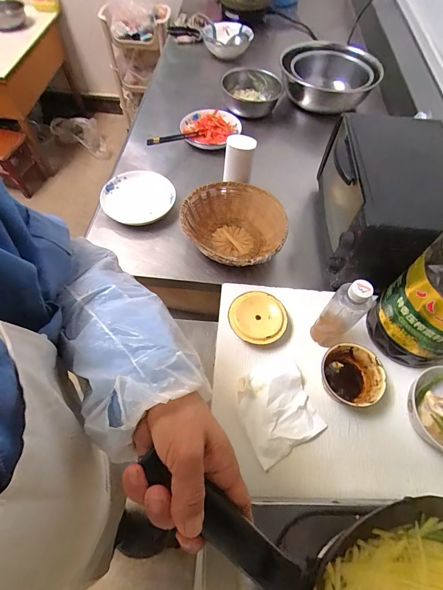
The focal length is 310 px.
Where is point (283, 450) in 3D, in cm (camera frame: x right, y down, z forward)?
(10.3, 25.7, 50.4)

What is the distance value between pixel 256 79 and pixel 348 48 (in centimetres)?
35.6

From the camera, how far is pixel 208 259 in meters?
0.71

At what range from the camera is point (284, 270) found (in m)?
0.77

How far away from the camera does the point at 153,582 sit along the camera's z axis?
106.7cm

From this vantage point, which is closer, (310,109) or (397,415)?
(397,415)

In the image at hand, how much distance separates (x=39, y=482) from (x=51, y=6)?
7.419 ft

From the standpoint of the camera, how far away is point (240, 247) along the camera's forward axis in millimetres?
739

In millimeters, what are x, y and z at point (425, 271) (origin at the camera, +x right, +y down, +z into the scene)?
(303, -34, 455)

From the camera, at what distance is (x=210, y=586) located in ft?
1.41

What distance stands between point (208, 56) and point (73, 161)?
49.65 inches

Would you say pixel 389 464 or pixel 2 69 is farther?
pixel 2 69

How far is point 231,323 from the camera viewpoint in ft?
1.95

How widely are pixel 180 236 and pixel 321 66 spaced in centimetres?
85.0

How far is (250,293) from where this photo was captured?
62.7 cm

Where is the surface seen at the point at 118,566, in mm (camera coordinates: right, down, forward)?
(-363, 963, 1082)

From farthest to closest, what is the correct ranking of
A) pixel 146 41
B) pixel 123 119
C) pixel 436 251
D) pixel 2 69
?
pixel 123 119 → pixel 2 69 → pixel 146 41 → pixel 436 251

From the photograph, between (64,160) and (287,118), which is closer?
(287,118)

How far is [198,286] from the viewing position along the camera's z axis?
70.5 centimetres

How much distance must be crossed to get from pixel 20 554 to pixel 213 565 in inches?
14.43

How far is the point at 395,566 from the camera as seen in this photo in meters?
0.30

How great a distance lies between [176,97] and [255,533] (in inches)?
67.51

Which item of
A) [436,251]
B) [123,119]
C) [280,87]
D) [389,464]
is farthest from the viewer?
[123,119]
